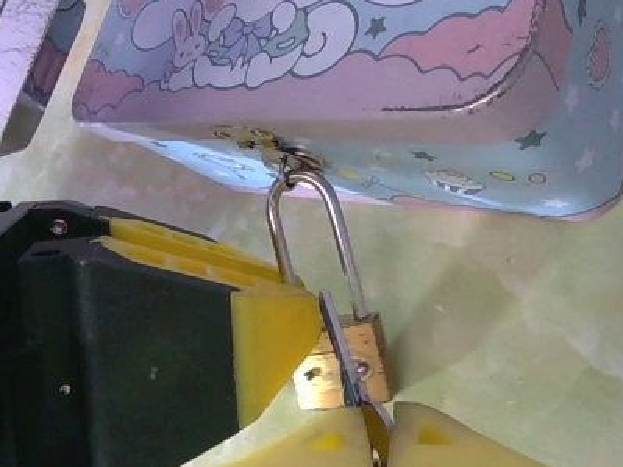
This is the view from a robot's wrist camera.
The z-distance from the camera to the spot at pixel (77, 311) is 142 millimetres.
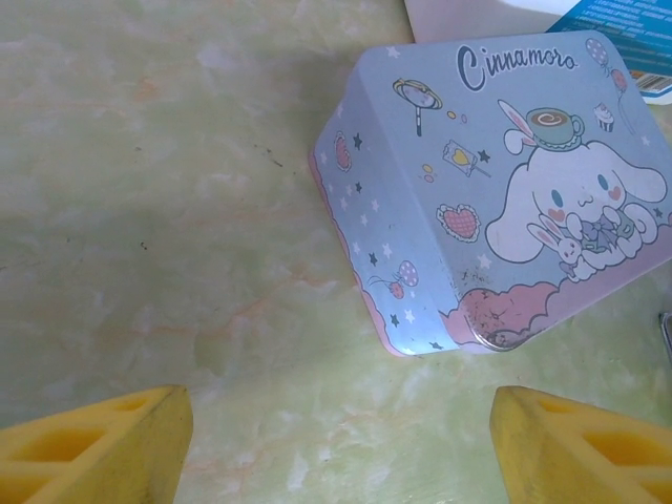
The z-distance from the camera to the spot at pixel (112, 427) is 70 millimetres.
